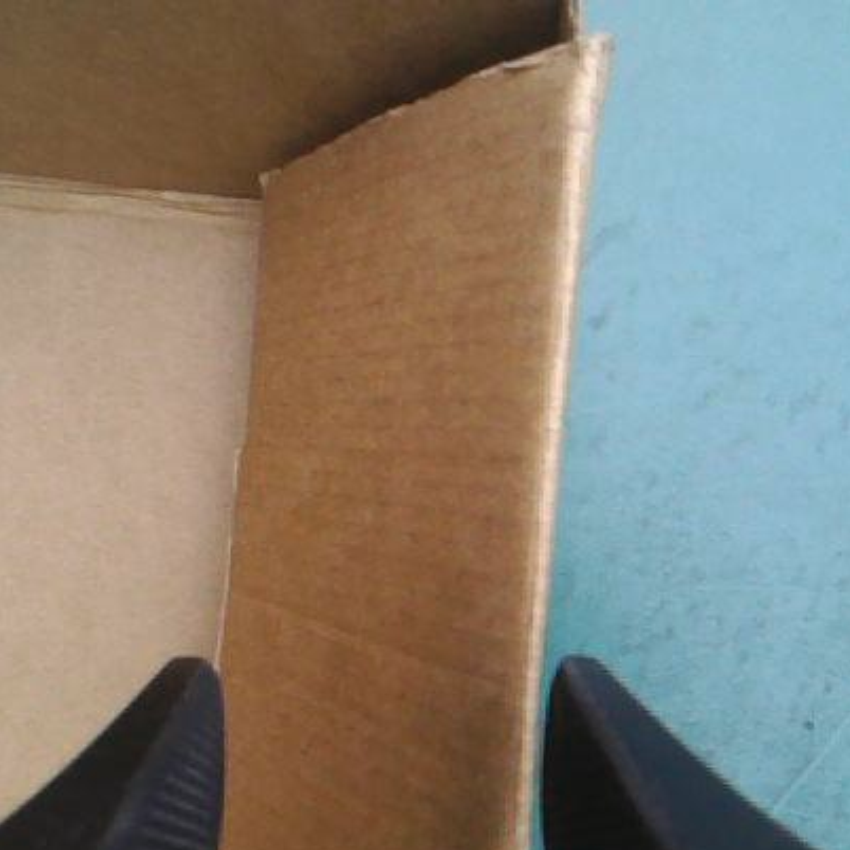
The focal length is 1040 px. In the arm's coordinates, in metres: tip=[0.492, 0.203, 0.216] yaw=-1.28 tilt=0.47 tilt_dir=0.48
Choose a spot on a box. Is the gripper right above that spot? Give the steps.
Box: pixel (130, 339)
Spot straight below the gripper: (396, 692)
Gap right in the image ≈ -0.073 m
Gap up in the image ≈ 0.073 m
Image right, in the arm's axes = (cos(yaw), sin(yaw)) = (cos(-1.28), sin(-1.28)) = (0.287, -0.958)
Image up, in the arm's axes = (-sin(yaw), cos(yaw)) = (0.958, 0.287)
Move = gap right × image right + gap up × image up = -0.073 × (0.287, -0.958) + 0.073 × (0.958, 0.287) = (0.049, 0.091) m
Goal = tip + move = (0.492, 0.203) + (0.049, 0.091) = (0.541, 0.294) m
Length of the move = √(0.049² + 0.091²) = 0.103 m
Lined up (within 0.02 m)? 0.103 ≥ 0.02, so no
